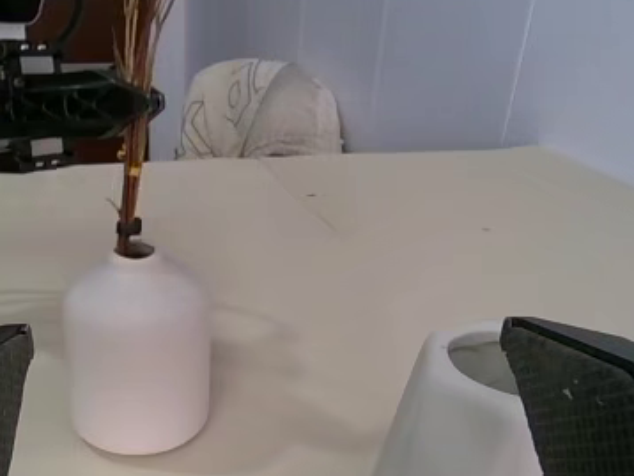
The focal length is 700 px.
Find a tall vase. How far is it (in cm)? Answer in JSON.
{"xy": [139, 312], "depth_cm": 33.2}
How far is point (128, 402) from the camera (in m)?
0.35
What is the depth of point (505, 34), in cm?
91.7
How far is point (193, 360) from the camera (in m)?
0.35
